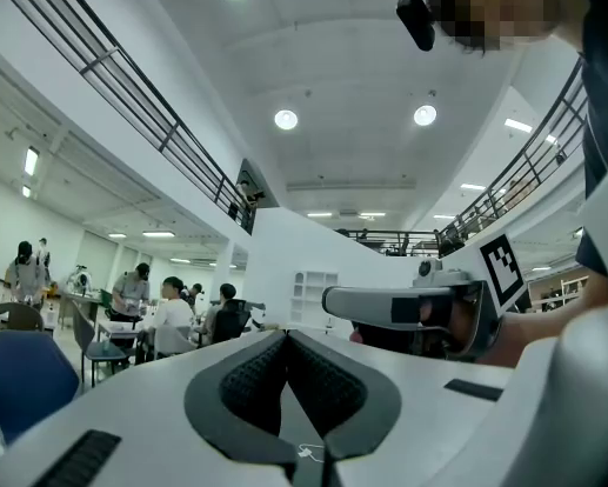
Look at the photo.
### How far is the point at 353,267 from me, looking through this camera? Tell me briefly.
It's about 14.3 ft away.

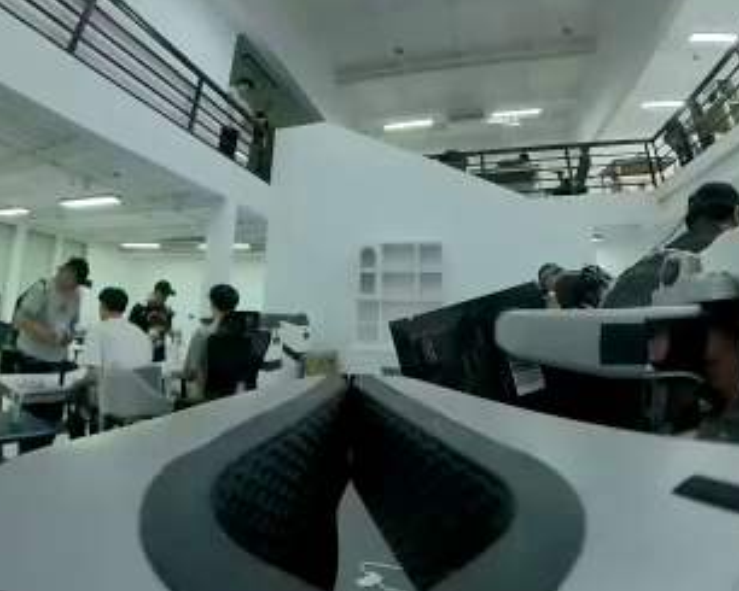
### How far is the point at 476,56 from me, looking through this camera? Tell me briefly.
It's about 20.8 ft away.

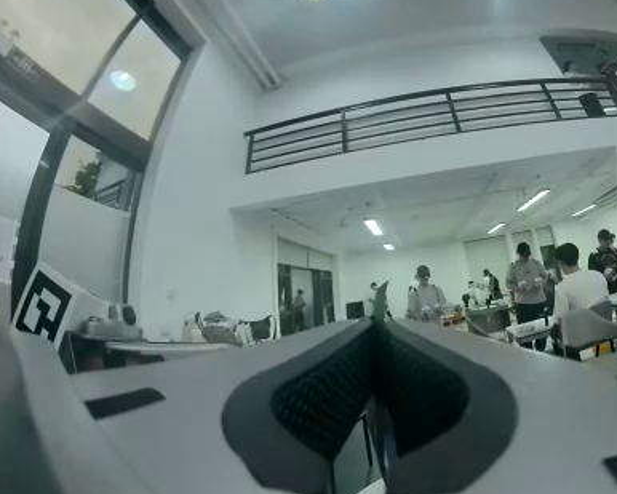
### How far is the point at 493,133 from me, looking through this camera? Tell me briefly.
It's about 7.4 ft away.

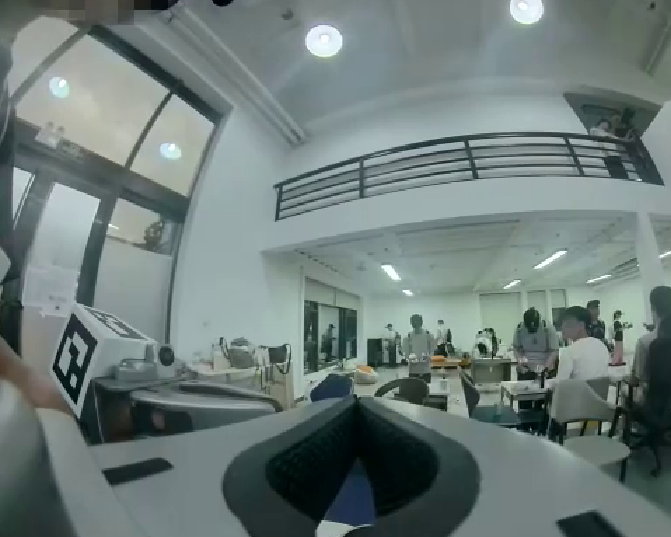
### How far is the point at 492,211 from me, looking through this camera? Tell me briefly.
It's about 7.1 ft away.

